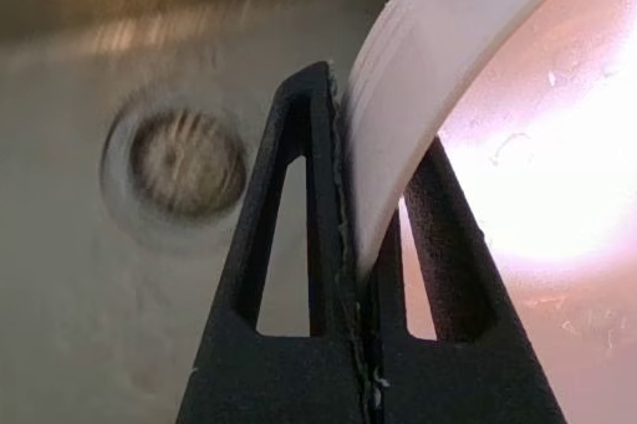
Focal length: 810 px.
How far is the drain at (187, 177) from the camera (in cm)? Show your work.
True size ~ 8.2 cm
Edge pixels: (187, 110), (187, 220)
Size in pixels = 220 - 110 = 110 px
Depth = focal length * true size / size in pixels = 810 * 8.2 / 110 = 60.4 cm
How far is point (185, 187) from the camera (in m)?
0.570
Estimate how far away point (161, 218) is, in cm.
55.8
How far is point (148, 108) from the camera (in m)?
0.587
